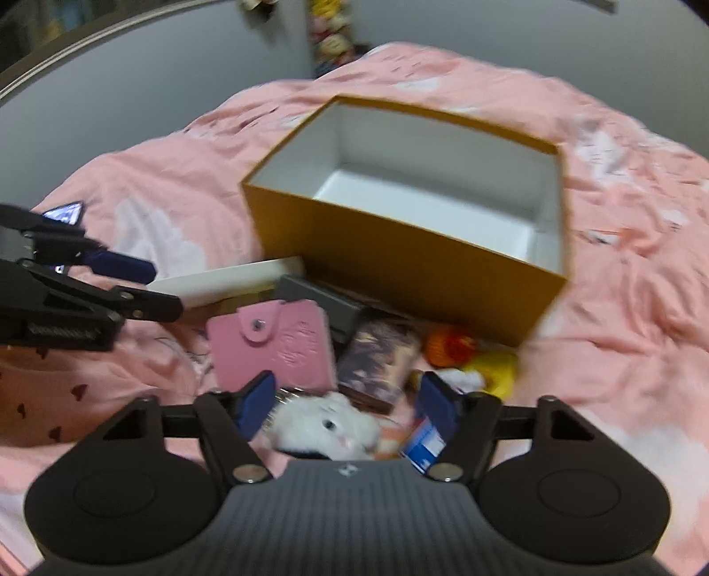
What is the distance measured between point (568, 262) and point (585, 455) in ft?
0.654

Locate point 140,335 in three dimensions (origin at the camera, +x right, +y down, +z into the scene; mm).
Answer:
(-180, 22, 248)

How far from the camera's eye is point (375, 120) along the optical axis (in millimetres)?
364

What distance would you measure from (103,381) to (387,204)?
1.168ft

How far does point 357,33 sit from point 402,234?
160.1 cm

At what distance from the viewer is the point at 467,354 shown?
27.6cm

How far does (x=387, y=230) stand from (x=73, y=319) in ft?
0.698

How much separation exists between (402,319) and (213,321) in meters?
0.167

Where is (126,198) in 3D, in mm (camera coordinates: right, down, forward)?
(-261, -130, 312)

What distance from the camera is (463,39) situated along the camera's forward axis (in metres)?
1.047

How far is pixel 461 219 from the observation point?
37.6 cm

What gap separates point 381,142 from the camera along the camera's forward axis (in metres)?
0.386

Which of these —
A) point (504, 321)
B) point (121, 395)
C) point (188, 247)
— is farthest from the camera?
point (188, 247)

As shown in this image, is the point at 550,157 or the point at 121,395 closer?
the point at 121,395

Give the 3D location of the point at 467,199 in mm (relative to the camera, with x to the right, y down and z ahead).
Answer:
(151, -141, 392)

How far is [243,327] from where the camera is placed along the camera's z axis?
0.824ft

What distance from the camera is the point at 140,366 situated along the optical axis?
237 mm

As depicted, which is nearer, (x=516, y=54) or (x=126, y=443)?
(x=126, y=443)

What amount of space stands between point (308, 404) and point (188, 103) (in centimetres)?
132.1

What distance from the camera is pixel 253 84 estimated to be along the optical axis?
4.032 ft

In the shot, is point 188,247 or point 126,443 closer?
point 126,443

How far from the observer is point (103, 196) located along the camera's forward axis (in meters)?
0.296

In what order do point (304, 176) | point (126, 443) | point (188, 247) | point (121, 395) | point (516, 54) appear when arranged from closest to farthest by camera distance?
point (126, 443), point (121, 395), point (188, 247), point (304, 176), point (516, 54)
